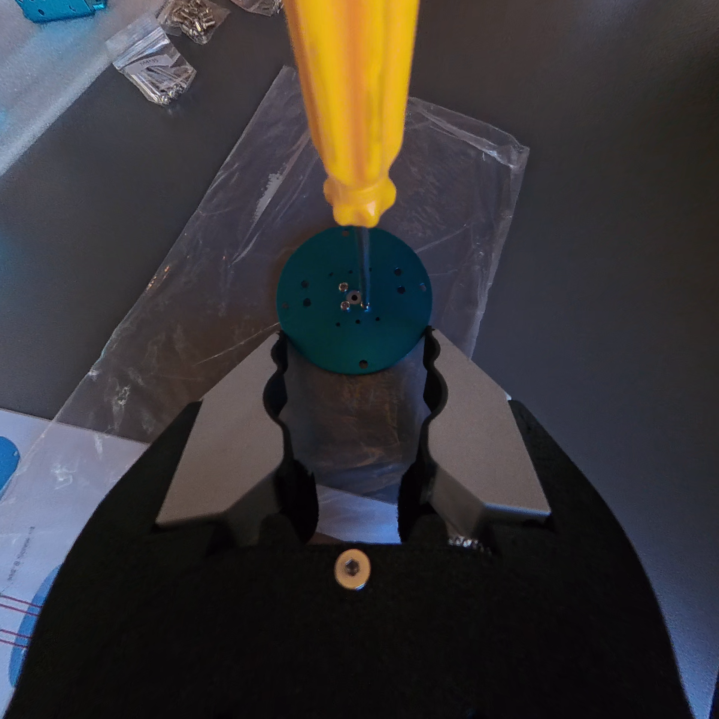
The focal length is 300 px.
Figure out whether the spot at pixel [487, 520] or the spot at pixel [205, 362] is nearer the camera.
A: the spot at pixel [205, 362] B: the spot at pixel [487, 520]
B
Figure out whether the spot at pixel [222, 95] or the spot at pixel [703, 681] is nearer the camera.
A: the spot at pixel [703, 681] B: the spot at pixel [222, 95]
A
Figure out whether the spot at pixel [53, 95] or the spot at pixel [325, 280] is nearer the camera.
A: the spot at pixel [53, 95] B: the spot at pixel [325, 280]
B
